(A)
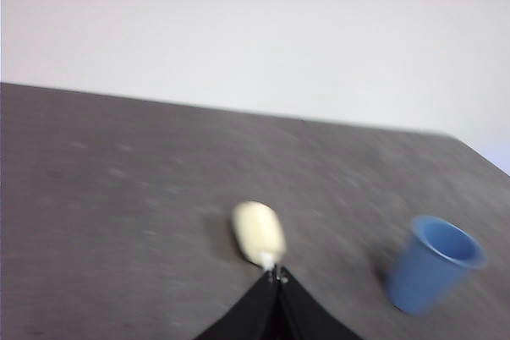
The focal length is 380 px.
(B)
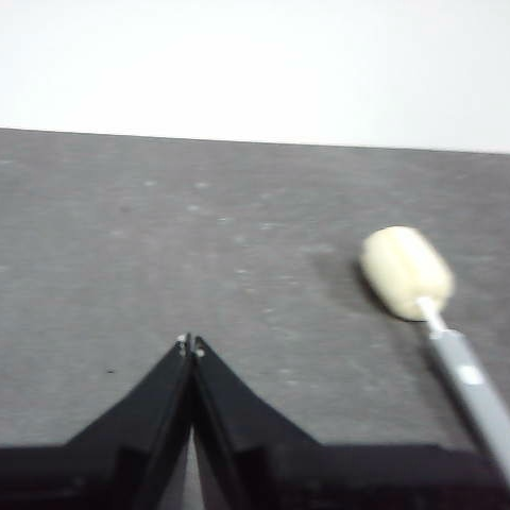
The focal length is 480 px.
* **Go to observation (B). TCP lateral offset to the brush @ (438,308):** Right by 19.1 centimeters
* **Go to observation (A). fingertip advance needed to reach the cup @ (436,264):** 25.8 centimeters
